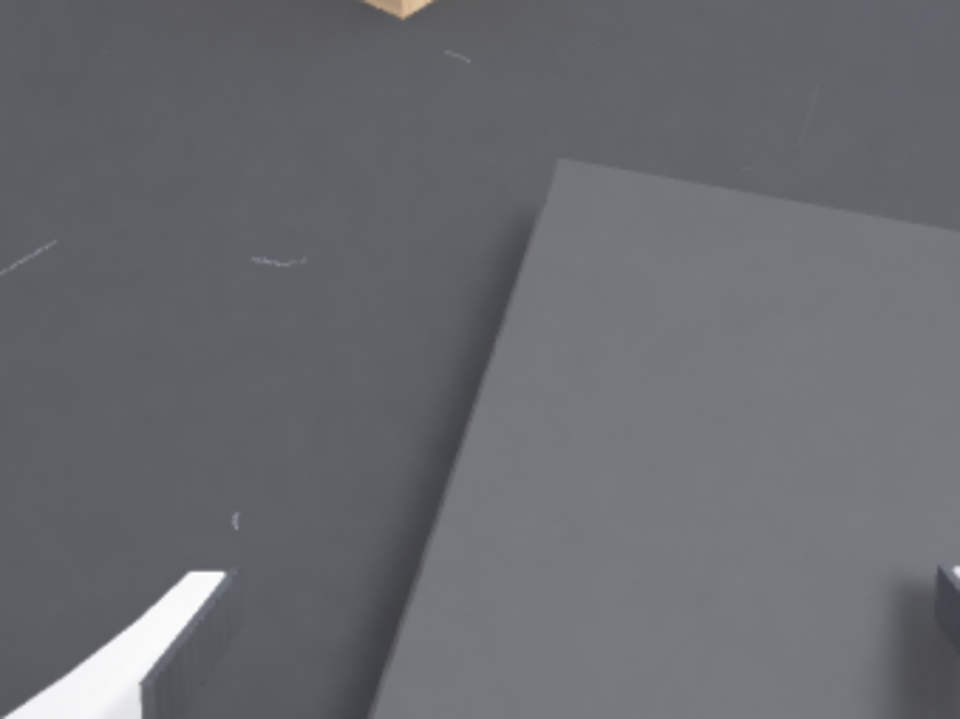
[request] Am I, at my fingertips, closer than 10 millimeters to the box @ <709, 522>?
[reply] No
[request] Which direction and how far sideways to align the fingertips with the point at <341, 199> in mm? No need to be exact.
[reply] Left 55 millimeters
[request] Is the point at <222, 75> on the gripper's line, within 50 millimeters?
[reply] No
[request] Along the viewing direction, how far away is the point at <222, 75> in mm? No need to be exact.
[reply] 241 millimeters
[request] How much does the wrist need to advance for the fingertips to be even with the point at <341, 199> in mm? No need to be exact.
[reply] 95 millimeters
